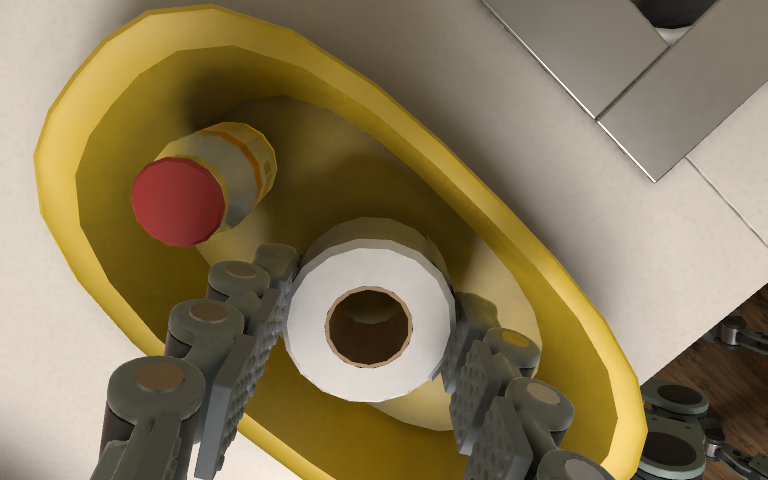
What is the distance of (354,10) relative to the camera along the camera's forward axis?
157mm

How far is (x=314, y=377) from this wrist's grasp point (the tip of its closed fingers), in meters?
0.022

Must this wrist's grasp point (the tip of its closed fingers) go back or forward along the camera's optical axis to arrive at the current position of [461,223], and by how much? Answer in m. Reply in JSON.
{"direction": "forward", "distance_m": 0.027}

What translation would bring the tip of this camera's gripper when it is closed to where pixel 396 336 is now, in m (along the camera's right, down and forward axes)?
(0.008, 0.004, 0.012)

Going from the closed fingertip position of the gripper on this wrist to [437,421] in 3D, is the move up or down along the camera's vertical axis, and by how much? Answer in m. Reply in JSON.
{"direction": "down", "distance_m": 0.043}

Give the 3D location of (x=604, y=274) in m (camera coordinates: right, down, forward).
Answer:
(0.076, 0.012, 0.183)

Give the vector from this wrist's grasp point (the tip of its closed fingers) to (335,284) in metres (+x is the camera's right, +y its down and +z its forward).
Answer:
(-0.009, -0.013, -0.004)

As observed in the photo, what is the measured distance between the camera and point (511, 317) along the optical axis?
18.6cm

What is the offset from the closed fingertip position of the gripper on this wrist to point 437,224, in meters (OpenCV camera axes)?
(0.022, -0.030, 0.027)

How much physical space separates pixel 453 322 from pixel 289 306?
4.6 centimetres

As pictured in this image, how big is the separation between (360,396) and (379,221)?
52mm

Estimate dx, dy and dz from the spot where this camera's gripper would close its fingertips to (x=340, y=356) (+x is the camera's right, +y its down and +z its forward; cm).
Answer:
(-0.8, 0.8, 0.3)

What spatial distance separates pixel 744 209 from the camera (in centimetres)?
17.6

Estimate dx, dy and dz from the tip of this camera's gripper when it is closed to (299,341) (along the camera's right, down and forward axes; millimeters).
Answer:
(-20, 3, 2)

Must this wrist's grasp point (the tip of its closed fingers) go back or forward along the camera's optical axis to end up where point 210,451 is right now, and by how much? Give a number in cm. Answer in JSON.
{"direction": "back", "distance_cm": 5.1}

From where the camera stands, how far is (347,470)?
17.0 centimetres

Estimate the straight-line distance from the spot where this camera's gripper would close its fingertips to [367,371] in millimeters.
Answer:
13

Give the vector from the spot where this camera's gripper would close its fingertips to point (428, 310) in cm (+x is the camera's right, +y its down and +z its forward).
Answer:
(1.6, -0.6, -0.1)

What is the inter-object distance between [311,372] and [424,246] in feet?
0.160

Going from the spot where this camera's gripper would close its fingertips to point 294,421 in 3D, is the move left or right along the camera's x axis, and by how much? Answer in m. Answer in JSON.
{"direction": "left", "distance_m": 0.024}
